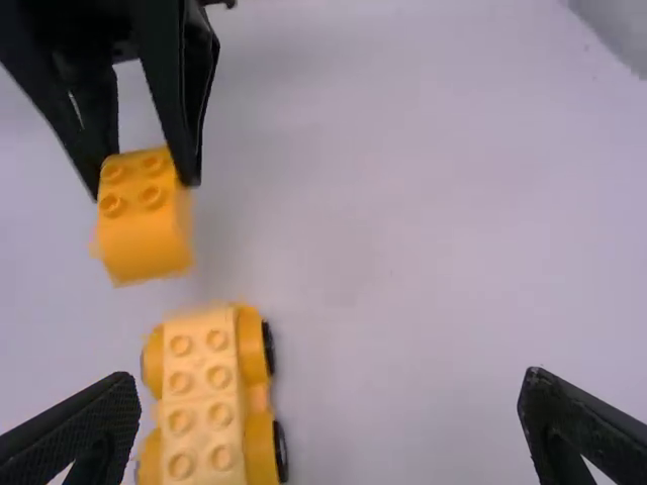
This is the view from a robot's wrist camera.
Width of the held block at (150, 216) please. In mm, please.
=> Approximately 35 mm.
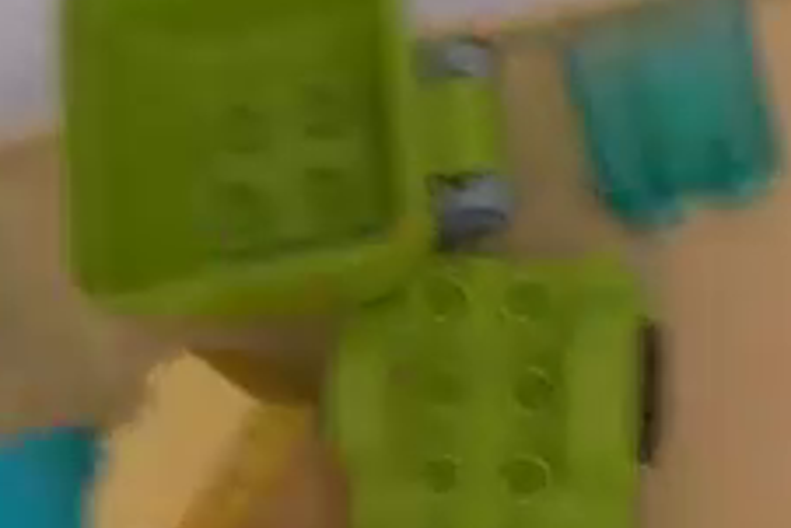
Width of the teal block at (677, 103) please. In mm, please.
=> Approximately 34 mm.
